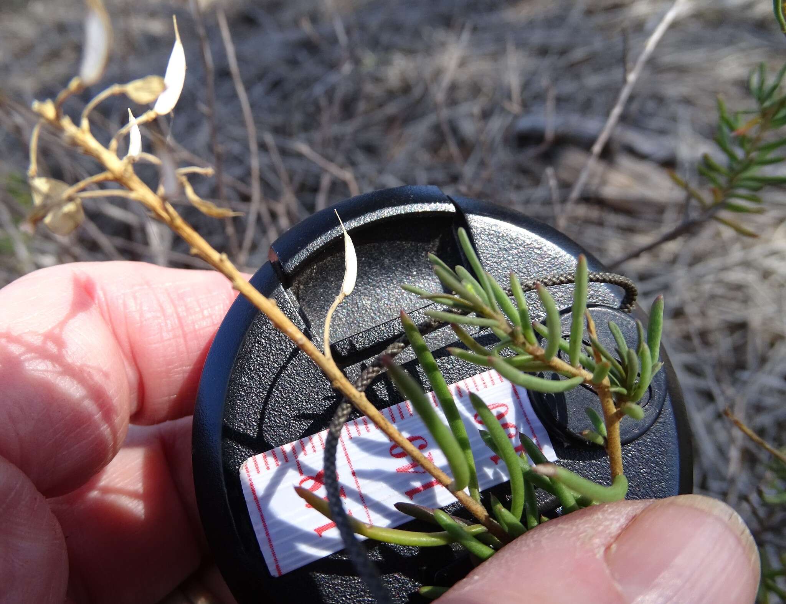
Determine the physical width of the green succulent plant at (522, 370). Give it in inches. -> That'd be about 1.3 inches.
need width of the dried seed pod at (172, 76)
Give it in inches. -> roughly 0.1 inches
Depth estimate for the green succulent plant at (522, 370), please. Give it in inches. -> It's about 3.9 inches away.
